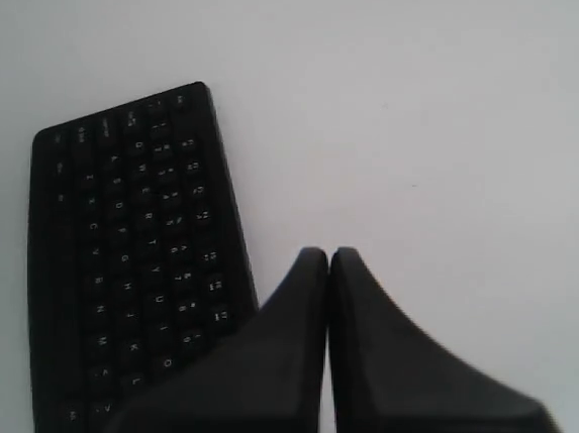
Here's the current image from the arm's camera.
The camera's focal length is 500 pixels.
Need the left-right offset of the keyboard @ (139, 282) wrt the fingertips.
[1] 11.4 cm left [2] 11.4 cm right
1
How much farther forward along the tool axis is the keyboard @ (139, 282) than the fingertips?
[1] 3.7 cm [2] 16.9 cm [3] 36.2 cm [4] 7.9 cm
2
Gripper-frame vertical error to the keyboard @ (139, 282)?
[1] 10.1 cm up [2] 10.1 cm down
2
